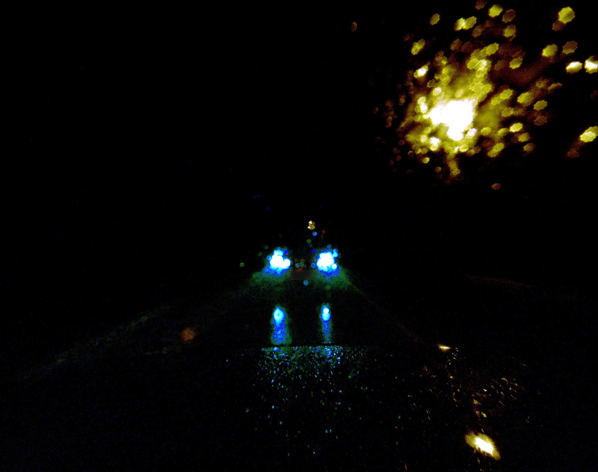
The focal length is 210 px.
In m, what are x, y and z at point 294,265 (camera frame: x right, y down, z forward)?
(-0.18, 0.78, 6.01)

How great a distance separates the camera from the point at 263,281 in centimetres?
806

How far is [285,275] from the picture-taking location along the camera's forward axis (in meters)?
5.93

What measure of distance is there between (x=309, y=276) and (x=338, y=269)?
5258mm

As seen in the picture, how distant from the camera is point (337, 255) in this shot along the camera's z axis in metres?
18.9

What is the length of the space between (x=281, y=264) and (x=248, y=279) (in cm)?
286

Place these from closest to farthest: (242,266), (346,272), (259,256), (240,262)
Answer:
1. (346,272)
2. (242,266)
3. (240,262)
4. (259,256)

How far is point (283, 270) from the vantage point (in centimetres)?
605

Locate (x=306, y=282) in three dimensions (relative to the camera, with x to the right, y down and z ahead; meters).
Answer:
(0.18, 1.30, 6.14)

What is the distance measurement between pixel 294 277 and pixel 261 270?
5.04m

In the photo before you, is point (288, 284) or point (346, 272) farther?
point (346, 272)

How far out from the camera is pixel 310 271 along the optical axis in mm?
6283

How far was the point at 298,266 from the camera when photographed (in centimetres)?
600

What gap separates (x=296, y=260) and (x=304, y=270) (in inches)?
15.2

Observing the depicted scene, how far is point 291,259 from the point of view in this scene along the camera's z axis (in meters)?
6.41

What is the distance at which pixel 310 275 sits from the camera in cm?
597

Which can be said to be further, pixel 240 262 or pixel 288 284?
pixel 240 262

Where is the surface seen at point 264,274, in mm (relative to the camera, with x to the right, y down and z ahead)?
(-1646, 1661, 9687)

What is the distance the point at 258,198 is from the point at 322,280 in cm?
3802

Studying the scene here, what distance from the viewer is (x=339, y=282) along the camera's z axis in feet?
24.9

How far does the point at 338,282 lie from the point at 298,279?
7.10 feet

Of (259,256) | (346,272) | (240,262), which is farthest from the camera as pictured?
(259,256)

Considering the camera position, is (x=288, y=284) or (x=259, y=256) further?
(x=259, y=256)
